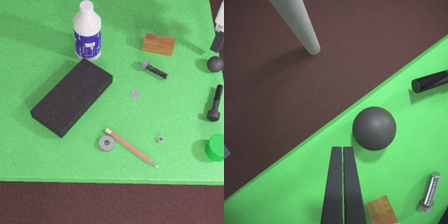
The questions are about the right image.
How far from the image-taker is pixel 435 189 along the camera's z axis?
0.486 ft

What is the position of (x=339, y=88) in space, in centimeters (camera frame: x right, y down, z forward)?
(2.0, -16.3, 95.6)

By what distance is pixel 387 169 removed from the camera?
0.527 ft

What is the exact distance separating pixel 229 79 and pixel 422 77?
4.340 ft

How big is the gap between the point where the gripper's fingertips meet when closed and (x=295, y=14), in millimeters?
459

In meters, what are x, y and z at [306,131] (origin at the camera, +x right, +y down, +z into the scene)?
(-0.215, 0.142, 1.005)

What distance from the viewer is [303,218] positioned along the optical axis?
177 millimetres

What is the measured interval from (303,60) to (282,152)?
0.720 m

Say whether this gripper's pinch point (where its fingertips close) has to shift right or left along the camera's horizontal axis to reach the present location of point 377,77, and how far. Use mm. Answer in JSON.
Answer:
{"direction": "right", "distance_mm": 286}

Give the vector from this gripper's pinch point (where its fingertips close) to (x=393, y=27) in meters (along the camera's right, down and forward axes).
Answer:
(0.426, -0.693, 0.757)

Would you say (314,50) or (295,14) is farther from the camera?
(314,50)

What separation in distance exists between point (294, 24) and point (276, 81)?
0.590m

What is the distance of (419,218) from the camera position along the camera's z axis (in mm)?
182

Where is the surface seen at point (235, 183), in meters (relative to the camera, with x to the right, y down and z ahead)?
(-1.107, 0.771, 1.107)

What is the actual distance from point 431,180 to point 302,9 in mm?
555

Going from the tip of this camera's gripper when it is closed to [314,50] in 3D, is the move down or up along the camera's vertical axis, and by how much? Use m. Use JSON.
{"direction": "up", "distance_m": 0.429}

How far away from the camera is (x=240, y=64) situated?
92.1 cm

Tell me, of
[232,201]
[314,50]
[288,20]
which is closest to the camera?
[232,201]

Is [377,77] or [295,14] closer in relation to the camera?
[295,14]

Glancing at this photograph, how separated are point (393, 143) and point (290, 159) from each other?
0.415ft

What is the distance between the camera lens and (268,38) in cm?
89.4

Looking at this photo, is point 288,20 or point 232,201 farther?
point 288,20

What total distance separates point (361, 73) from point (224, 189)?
1971mm

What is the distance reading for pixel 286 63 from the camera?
0.927 meters

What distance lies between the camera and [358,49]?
0.911 meters

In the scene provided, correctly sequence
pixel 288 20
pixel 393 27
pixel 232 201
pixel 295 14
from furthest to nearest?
pixel 393 27
pixel 288 20
pixel 295 14
pixel 232 201

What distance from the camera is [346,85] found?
0.952 m
